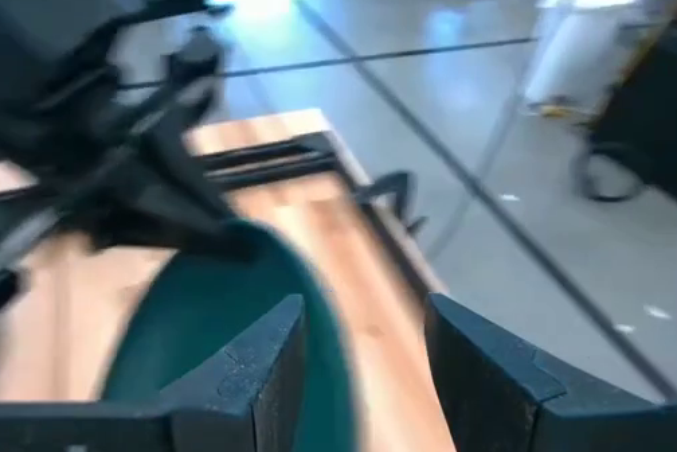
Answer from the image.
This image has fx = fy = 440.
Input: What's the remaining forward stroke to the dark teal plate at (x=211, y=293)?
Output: 109mm
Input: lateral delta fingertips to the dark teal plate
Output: left: 73mm
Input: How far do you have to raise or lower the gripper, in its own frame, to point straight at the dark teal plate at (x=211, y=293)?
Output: down: 54mm
